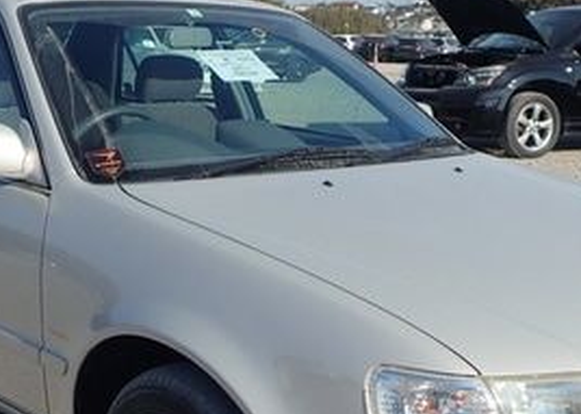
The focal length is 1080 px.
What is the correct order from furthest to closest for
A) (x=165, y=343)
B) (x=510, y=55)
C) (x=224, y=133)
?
(x=510, y=55) → (x=224, y=133) → (x=165, y=343)

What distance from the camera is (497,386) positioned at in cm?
221

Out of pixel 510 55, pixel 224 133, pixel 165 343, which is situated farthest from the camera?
pixel 510 55

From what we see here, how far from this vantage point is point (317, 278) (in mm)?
2453

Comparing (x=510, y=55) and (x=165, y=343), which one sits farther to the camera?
(x=510, y=55)

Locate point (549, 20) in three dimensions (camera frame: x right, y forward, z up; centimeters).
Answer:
(286, 1223, 205)

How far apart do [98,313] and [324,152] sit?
3.26 feet

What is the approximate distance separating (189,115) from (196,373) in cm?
108

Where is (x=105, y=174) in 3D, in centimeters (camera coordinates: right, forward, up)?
(-51, 298, 9)

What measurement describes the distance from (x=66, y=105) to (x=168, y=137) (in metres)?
0.31

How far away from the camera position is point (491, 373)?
222cm

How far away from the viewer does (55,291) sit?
9.53 feet

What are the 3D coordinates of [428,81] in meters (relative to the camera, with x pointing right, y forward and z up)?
(1.49, 11.94, 1.36)

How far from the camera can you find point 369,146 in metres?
3.59

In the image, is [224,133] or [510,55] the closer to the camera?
[224,133]

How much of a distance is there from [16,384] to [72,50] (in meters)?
1.03

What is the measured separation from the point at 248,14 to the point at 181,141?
38.1 inches

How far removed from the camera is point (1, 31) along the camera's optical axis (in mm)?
3364

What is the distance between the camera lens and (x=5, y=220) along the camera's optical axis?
10.1ft

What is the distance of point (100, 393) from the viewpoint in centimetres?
297

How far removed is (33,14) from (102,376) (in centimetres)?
121

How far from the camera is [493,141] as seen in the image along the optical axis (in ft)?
37.9
